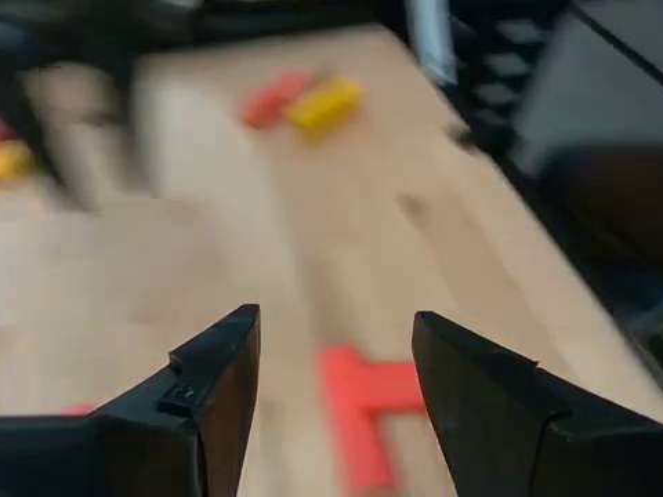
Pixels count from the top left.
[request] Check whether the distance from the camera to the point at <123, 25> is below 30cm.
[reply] Yes.
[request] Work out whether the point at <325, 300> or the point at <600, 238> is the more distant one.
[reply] The point at <600, 238>.
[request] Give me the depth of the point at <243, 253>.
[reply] 29.4cm.
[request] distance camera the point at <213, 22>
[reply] 44.0cm.
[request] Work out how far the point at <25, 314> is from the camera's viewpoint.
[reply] 25.9cm.
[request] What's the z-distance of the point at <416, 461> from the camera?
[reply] 21.8cm.
